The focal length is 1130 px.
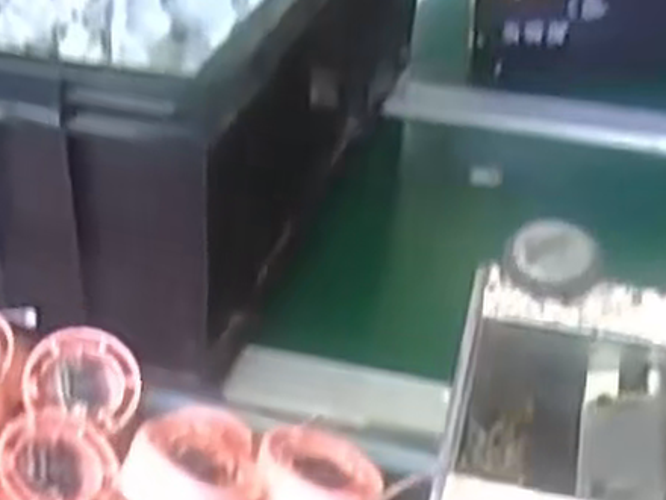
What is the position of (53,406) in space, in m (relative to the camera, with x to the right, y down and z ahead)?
(-0.128, 0.072, 0.507)

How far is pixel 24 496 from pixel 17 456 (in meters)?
0.018

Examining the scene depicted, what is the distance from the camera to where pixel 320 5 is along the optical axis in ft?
1.974

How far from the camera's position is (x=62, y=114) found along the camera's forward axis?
0.478m

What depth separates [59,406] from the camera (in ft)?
1.663

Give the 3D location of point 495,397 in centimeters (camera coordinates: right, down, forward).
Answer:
(5.7, 5.3, 40.9)

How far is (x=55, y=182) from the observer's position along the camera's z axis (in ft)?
1.640

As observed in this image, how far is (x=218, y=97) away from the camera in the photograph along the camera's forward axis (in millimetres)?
475

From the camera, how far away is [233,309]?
593 millimetres

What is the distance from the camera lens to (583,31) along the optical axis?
87.6cm

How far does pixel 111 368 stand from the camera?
52.2 centimetres

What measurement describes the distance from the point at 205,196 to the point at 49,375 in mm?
115

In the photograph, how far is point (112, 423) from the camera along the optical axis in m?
0.505

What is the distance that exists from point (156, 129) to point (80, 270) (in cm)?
8.1

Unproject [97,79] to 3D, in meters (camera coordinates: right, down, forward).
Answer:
(-0.101, -0.072, 0.481)

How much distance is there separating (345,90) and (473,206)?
23.8 cm
